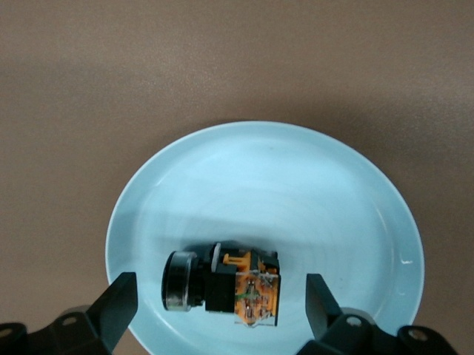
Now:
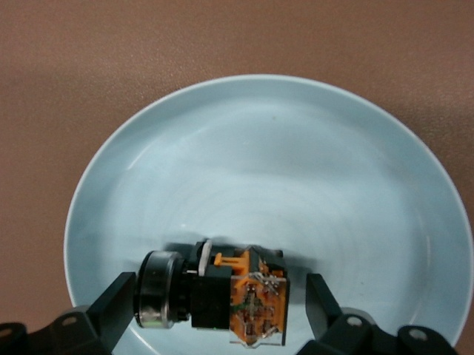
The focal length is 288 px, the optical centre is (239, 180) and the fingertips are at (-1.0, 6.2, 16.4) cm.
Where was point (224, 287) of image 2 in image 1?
[230, 281]
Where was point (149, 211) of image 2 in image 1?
[172, 218]
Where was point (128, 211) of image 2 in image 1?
[155, 217]
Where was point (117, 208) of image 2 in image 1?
[146, 216]
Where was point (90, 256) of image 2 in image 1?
[125, 253]
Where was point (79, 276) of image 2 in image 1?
[116, 268]
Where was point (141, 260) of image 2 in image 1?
[166, 258]
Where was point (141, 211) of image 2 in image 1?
[165, 218]
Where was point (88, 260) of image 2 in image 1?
[123, 256]
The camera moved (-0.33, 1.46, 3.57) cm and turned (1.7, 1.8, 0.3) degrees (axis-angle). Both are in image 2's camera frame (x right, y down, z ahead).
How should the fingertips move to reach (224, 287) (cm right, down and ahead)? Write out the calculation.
Same point in image 1: (230, 281)
Lens distortion: small
Corrected for the turn = (230, 281) rotated by (-1.7, -1.8, -0.3) degrees = (221, 291)
Disparity in y = 291 − 287 = 4 px, too small to triangulate
Estimated depth ≈ 12.1 cm
Right of the camera = (x − centre x) × depth ÷ focal length = (224 − 239) × 12.1 ÷ 288 = -0.6 cm
Down from the camera = (y − centre y) × depth ÷ focal length = (287 − 180) × 12.1 ÷ 288 = 4.5 cm
From the fingertips = (right, down, depth) − fingertips = (-0.6, 4.5, 12.1) − (-1.0, 6.2, 16.4) = (0.4, -1.7, -4.3) cm
Would closing now pinch that exact spot? no
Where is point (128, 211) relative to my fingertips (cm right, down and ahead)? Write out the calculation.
Same point in image 1: (155, 217)
Lens distortion: small
Corrected for the turn = (155, 217) rotated by (-1.7, -1.8, -0.3) degrees = (145, 227)
Disparity in x = 145 − 128 = 17 px
Pixels from centre = 145 − 239 = -94 px
Depth = (focal length × move right − pixels from centre × move ahead) ÷ disparity = (288 × (-0.33) − (-94) × 3.57) ÷ 17 = (-95.04 − (-335.58)) ÷ 17 = 240.54 ÷ 17 = 14.1 cm
Right of the camera = (x − centre x) × depth ÷ focal length = (128 − 239) × 14.1 ÷ 288 = -5.4 cm
Down from the camera = (y − centre y) × depth ÷ focal length = (211 − 180) × 14.1 ÷ 288 = 1.5 cm
From the fingertips = (right, down, depth) − fingertips = (-5.4, 1.5, 14.1) − (-1.0, 6.2, 16.4) = (-4.4, -4.7, -2.3) cm
Would closing now pinch that exact spot? no
